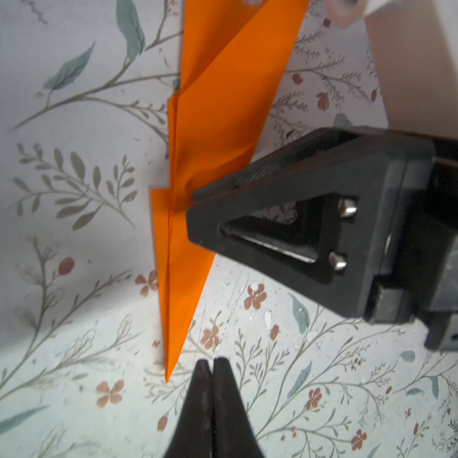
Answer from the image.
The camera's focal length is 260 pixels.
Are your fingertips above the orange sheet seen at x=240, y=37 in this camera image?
no
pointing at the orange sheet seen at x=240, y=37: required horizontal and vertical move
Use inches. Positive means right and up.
[+0.6, +4.4]
